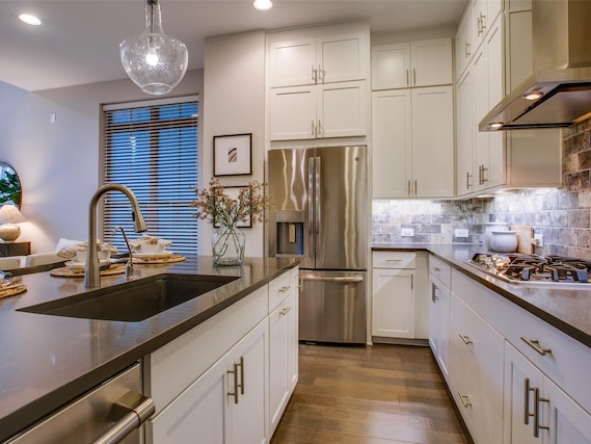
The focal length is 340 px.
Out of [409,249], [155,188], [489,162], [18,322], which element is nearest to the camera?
[18,322]

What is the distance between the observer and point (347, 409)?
2087mm

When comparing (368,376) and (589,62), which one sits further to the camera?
(368,376)

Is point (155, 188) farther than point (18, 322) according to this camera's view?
Yes

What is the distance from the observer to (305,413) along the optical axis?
204cm

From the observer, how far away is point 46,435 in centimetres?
46

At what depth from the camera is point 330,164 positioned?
3.16 m

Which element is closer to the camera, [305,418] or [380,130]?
[305,418]

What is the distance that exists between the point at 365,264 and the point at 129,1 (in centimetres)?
310

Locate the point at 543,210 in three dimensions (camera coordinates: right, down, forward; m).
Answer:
(1.60, -0.07, 2.25)

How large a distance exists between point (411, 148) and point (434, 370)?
2.03 m

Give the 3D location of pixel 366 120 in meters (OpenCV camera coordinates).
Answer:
(0.65, -0.94, 3.18)

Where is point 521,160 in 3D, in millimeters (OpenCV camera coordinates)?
(1381, -374, 2122)

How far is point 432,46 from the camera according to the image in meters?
3.36

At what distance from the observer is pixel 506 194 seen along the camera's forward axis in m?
2.85

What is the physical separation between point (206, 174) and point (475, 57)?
2.60 m

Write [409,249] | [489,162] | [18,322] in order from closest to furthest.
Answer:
[18,322], [489,162], [409,249]

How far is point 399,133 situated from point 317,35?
1.24m

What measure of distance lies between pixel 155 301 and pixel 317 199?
195cm

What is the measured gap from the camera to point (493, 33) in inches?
90.6

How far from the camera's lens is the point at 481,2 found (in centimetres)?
257

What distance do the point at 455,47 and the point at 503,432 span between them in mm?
3289

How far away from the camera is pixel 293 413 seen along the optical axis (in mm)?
2038
